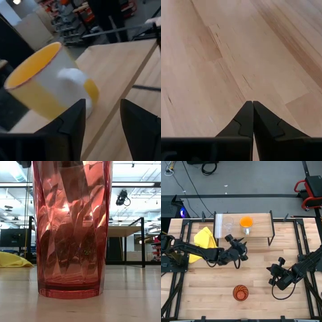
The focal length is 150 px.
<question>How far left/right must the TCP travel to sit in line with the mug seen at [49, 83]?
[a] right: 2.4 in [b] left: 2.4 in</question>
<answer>b</answer>
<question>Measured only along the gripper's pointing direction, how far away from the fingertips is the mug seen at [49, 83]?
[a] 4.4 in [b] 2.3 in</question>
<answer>b</answer>
